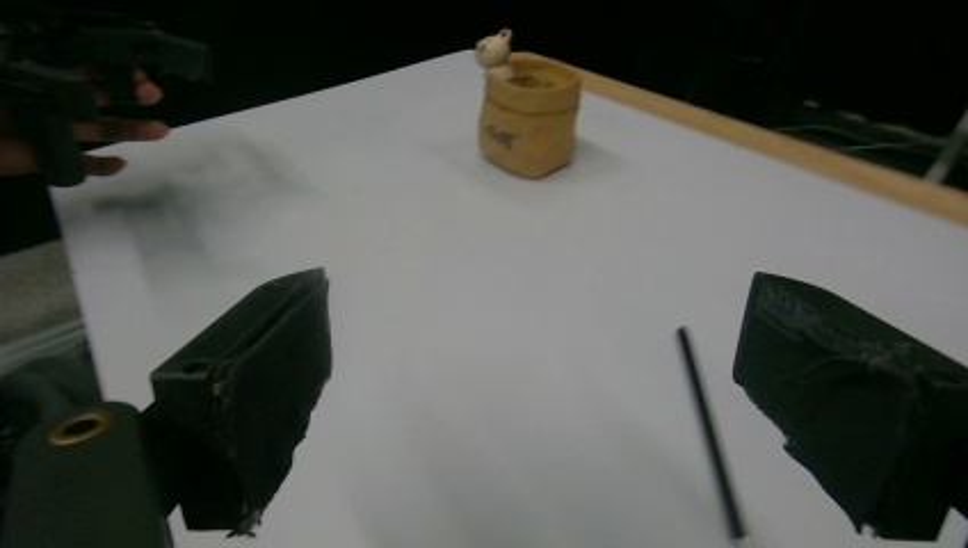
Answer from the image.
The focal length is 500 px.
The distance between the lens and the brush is 228 mm.
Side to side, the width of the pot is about 76 mm.
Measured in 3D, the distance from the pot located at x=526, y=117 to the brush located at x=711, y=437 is 254 mm.
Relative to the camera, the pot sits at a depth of 375 mm.
